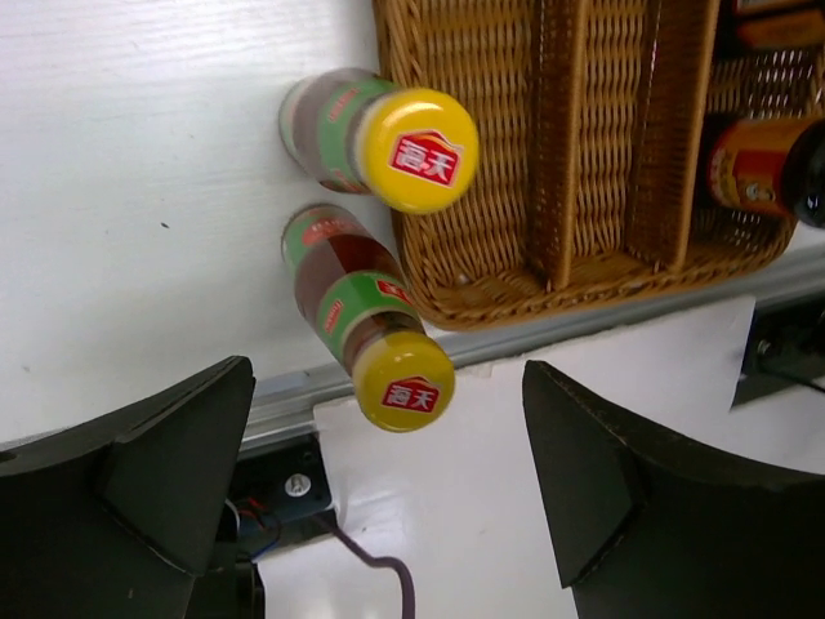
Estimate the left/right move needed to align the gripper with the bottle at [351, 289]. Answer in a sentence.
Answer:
The side offset from the fingertips to the bottle at [351, 289] works out to 0.015 m to the left.
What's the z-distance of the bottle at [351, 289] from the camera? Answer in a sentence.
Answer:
Measured from the camera, the bottle at [351, 289] is 0.200 m away.
